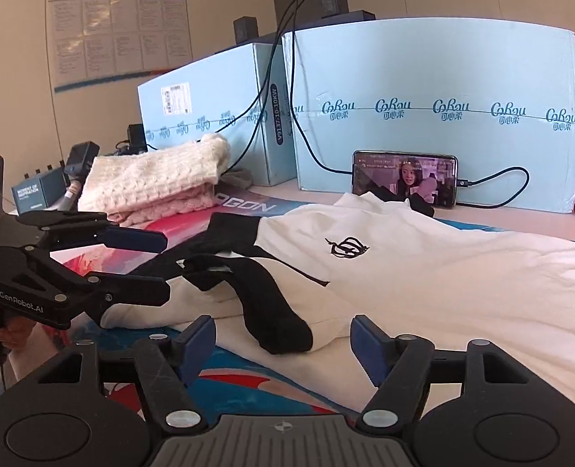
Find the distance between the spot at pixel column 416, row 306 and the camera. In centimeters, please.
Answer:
23.7
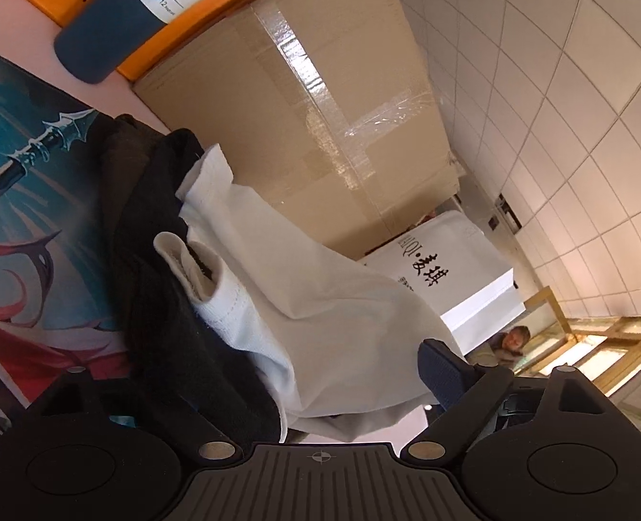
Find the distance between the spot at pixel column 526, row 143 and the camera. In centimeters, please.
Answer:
305.5
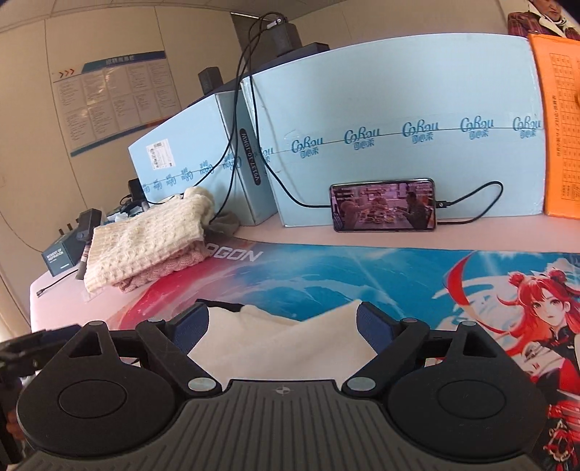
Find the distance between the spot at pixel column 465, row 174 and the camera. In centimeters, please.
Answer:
31.4
